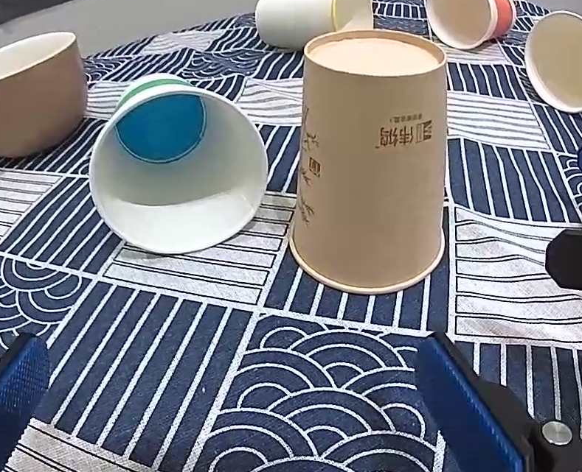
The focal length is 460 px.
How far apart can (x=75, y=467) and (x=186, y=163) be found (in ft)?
0.559

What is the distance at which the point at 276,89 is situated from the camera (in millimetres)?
327

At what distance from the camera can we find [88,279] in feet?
0.619

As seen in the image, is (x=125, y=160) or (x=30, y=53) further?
(x=30, y=53)

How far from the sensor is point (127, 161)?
228 mm

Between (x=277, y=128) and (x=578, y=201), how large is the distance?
0.618 feet

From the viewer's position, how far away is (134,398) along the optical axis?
0.145 metres

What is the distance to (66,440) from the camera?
0.427 feet

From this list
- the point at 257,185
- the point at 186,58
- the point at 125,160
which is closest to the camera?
the point at 257,185

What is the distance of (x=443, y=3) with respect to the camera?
1.266ft

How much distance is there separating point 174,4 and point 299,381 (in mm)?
1000

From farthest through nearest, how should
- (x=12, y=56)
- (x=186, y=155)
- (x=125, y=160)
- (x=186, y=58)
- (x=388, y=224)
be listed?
(x=186, y=58) > (x=12, y=56) > (x=186, y=155) > (x=125, y=160) > (x=388, y=224)

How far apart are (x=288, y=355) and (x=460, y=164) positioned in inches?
6.02

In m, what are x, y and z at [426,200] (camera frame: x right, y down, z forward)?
(0.050, -0.012, 0.163)

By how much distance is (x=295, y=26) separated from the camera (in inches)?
14.14

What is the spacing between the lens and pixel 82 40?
867mm

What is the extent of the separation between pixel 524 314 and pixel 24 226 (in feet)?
0.816

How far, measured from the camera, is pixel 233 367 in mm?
155

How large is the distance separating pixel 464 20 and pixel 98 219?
372mm

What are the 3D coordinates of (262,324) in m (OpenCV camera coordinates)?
(-0.010, 0.033, 0.169)

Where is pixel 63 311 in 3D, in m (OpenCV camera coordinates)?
(-0.096, 0.034, 0.174)
